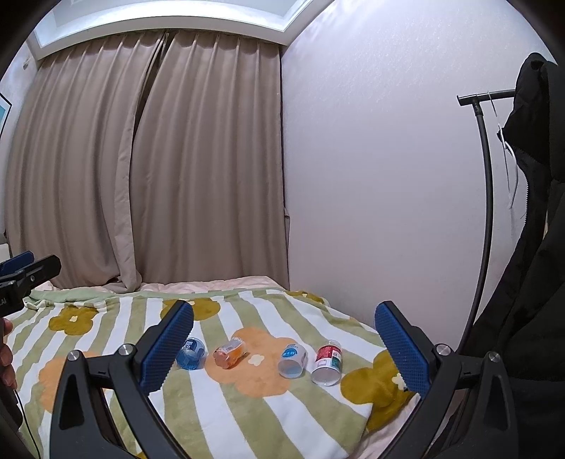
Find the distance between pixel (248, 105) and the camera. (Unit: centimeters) 128.6 centimeters
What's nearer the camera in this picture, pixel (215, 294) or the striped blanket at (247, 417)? the striped blanket at (247, 417)
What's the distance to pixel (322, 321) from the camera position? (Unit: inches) 27.7 inches
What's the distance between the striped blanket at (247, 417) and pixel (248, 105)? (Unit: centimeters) 160.7 centimeters
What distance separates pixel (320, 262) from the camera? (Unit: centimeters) 120.1 centimeters
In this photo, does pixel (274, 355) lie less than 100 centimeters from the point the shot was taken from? yes
